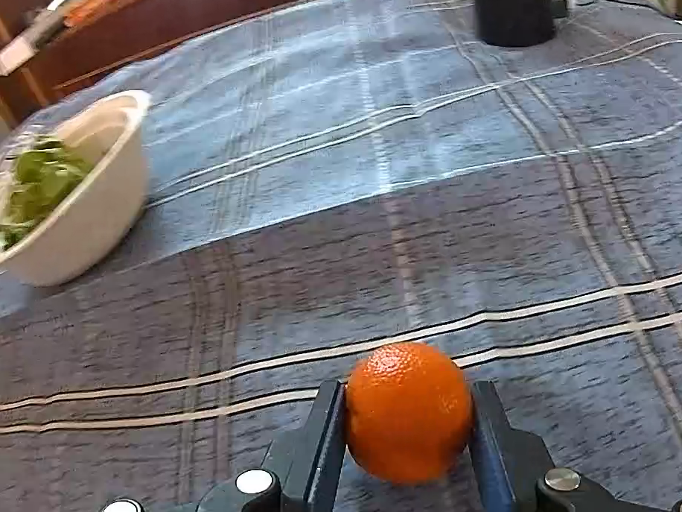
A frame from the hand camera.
62 mm wide hole, the small orange pass or not
Reply YES or NO.
=> YES
Find the depth of the small orange. (in mm) Roughly is fine.
=> 102
